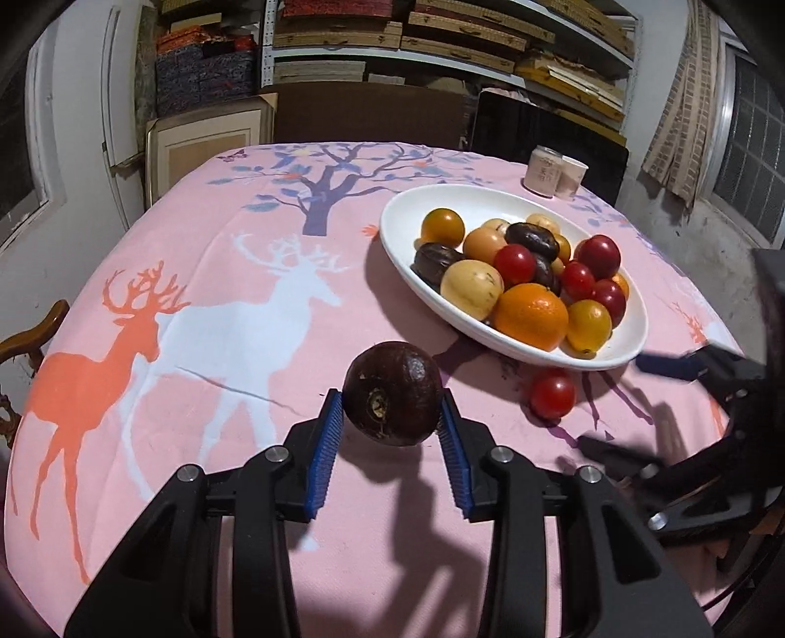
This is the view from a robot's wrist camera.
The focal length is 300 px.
If this shot were displayed unmirrored, unlike a selfie preview, is the dark purple-brown fruit near (393, 382) on the right or left of the small red tomato near (552, 399)?
left
Which of the cup or the small red tomato near (552, 399) has the larger y coordinate if y increases downward in the image?
the small red tomato
In a depth image where larger numbers mean farther from the camera, which would have the smaller value, the small red tomato near (552, 399) or the cup?
the small red tomato
Once the picture is rotated 180 degrees, which would have the larger top-origin y pixel value, the cup or the small red tomato near (552, 399)?
the cup
If the image centre were the origin and the x-axis pointed left, would the cup's x value be negative or positive?
negative
Which word wrongly describes where the dark purple-brown fruit near (393, 382) is relative to the small red tomato near (552, 399), left or right?
right
